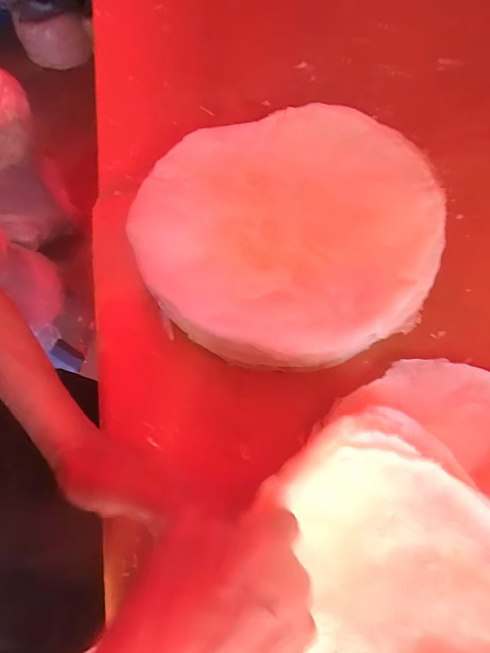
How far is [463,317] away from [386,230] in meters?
0.156

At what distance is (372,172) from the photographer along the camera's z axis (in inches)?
17.87

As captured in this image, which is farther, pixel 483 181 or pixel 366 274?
pixel 483 181

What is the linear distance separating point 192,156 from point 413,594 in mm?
535

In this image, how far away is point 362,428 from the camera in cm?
29.2

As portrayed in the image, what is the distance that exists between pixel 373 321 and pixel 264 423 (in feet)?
0.553

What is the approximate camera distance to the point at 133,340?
1.504ft

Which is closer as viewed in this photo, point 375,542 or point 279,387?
point 375,542

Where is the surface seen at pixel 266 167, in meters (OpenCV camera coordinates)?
(0.029, -0.211, 0.479)

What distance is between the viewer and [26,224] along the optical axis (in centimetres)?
128.6

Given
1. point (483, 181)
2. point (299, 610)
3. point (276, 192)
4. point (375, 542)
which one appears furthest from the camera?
point (483, 181)

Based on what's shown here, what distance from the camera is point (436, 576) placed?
0.975 ft

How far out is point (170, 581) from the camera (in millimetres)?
166

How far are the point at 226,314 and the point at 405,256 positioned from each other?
220mm

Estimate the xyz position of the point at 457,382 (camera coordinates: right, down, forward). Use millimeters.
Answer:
(245, 65, 417)

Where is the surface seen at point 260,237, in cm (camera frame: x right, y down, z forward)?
(1.9, -10.9, 43.9)

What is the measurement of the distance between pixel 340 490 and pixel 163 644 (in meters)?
0.179

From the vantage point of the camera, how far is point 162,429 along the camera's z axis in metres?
0.408

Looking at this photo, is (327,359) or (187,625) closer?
(187,625)

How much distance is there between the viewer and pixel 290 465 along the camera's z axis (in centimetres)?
24.7

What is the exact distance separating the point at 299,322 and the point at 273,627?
27.8cm

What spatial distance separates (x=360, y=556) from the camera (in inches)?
11.73

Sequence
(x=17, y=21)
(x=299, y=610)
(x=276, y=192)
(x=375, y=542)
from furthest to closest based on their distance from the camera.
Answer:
(x=17, y=21), (x=276, y=192), (x=375, y=542), (x=299, y=610)
